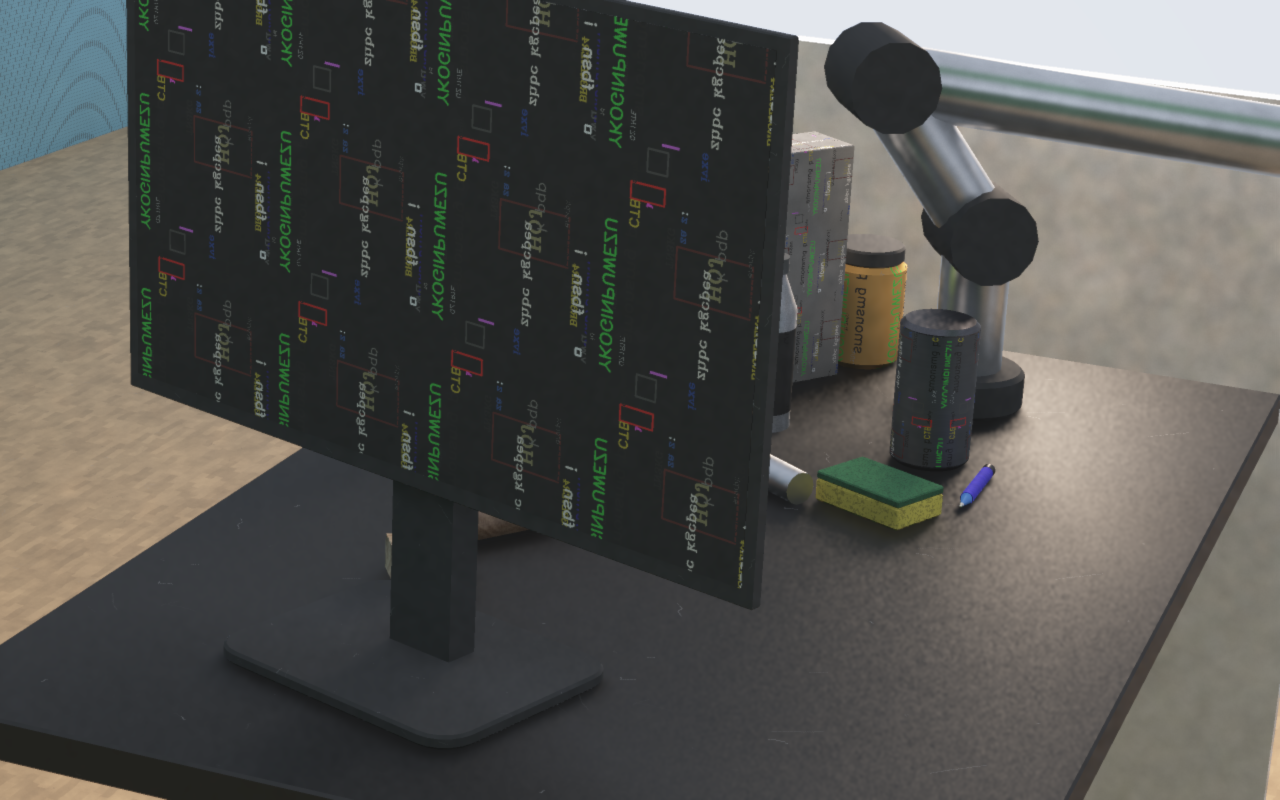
The pen at (977, 484) has a depth from the camera of 7.3 feet.
In this image, the depth of the spot at (88, 134) is roughly 22.7 feet.
The range from the camera to the can at (935, 389) is 7.4 feet.
For the jar at (872, 301) versus the sponge at (879, 493), the deeper object is the jar.
Of the spot at (834, 357) and the spot at (216, 394), the more distant from the viewpoint is the spot at (834, 357).
The spot at (34, 293) sits 18.7 feet from the camera.
